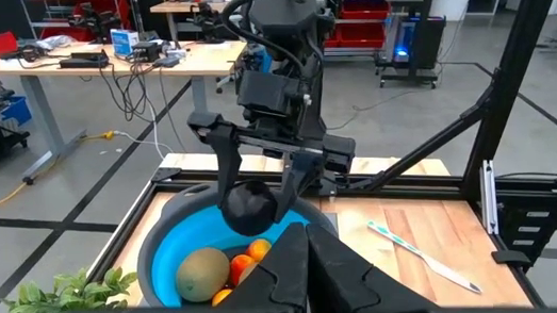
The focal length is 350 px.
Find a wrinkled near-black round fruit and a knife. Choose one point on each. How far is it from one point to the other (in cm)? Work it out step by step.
Wrinkled near-black round fruit: at (248, 206), depth ≈ 34.2 cm
Knife: at (438, 267), depth ≈ 62.4 cm
Gap across the image ≈ 35.0 cm
Depth gap = 62.4 - 34.2 = 28.2 cm
Straight-line distance = √(gap across the image² + depth gap²) = √(35.0² + 28.2²) = 44.9 cm
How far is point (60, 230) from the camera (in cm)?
204.3
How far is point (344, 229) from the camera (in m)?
0.713
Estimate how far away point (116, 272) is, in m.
0.466
